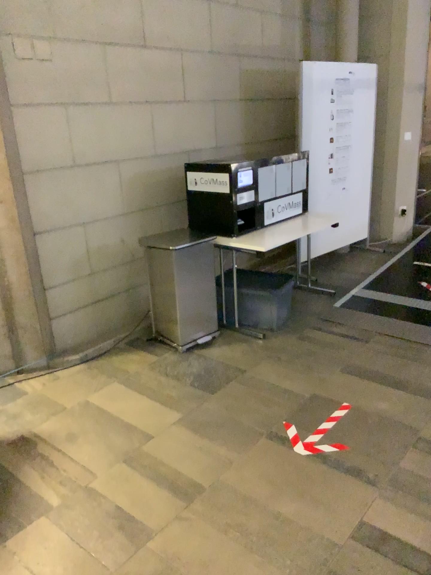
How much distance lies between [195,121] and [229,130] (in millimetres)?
480

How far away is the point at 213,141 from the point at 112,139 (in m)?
1.17

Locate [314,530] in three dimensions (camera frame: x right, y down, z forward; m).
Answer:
(0.39, 0.96, 1.86)

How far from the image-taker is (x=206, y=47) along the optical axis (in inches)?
161

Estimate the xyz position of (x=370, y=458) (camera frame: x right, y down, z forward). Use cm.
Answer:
(72, 82, 222)

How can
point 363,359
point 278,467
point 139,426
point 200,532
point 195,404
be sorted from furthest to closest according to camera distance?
1. point 363,359
2. point 195,404
3. point 139,426
4. point 278,467
5. point 200,532

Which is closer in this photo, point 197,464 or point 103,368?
point 197,464

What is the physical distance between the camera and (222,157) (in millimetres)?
4477

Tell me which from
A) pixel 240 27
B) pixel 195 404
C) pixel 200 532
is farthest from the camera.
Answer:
pixel 240 27

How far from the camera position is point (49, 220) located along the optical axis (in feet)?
10.5

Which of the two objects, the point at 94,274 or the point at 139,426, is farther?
the point at 94,274

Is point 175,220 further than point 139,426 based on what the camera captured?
Yes

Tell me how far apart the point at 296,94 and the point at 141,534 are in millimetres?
3730

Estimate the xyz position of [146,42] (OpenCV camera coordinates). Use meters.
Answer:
(-0.51, -1.78, 3.58)

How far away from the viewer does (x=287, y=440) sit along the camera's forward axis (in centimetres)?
238

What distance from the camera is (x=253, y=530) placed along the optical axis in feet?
6.13

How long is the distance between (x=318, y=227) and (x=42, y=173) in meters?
2.06

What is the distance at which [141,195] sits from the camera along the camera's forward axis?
150 inches

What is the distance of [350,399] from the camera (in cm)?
268

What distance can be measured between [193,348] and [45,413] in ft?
3.52

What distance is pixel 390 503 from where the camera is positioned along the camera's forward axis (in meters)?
1.96

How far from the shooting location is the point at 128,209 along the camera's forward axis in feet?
12.2

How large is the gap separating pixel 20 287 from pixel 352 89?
3.68 m
